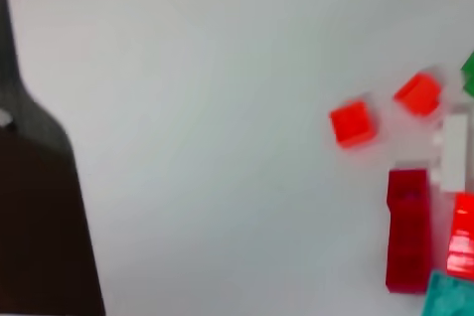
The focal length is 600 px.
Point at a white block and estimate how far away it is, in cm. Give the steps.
Location: (450, 175)
Edge pixels: (447, 192), (450, 114)
Apparent span = √((450 − 447)² + (192 − 114)²) = 78 px
Physical span ≈ 3.2 cm
Depth = focal length × physical span ÷ apparent span = 600 × 3.2 ÷ 78 = 24.6 cm
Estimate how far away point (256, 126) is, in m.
0.286
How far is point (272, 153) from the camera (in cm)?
28.0
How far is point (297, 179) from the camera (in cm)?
27.2
